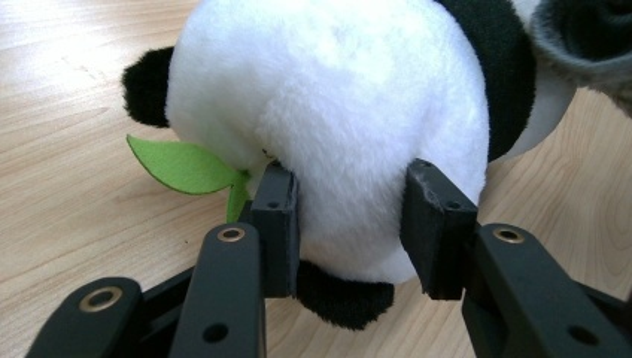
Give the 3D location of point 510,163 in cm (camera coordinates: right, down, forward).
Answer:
(15.9, -1.3, 26.4)

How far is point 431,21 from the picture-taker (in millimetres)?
113

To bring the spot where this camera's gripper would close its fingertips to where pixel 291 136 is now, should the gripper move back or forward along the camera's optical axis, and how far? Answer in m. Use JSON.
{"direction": "back", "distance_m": 0.021}

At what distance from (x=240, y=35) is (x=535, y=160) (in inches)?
10.90

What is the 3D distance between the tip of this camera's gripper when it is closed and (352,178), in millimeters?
13

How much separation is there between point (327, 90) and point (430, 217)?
0.05 meters

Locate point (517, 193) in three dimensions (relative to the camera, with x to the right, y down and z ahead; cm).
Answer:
(15.3, 1.1, 24.4)

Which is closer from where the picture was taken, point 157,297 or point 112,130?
point 157,297

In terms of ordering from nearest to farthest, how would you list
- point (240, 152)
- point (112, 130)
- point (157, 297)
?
point (157, 297) → point (240, 152) → point (112, 130)

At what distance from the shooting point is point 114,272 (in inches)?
5.32

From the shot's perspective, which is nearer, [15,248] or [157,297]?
[157,297]

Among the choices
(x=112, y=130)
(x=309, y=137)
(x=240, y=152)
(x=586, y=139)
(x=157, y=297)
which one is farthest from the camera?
(x=586, y=139)

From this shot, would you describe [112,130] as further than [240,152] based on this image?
Yes

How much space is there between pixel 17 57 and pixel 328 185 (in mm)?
211

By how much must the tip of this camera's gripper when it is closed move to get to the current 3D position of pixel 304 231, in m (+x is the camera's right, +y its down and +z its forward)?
(-0.013, 0.014, -0.013)

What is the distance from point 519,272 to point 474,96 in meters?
0.08

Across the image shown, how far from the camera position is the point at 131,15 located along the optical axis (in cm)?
23.5

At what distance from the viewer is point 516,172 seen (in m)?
0.26

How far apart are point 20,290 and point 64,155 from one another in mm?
66

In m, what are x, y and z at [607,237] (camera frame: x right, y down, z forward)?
(0.221, 0.044, 0.243)

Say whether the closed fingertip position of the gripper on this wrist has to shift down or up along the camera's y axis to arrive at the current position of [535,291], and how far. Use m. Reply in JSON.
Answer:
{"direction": "down", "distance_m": 0.018}

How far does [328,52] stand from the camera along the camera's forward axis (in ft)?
0.33

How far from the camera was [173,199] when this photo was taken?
162mm

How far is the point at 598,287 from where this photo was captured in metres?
0.21

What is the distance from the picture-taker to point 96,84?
0.19 metres

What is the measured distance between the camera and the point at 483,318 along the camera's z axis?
0.07m

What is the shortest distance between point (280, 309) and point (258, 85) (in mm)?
99
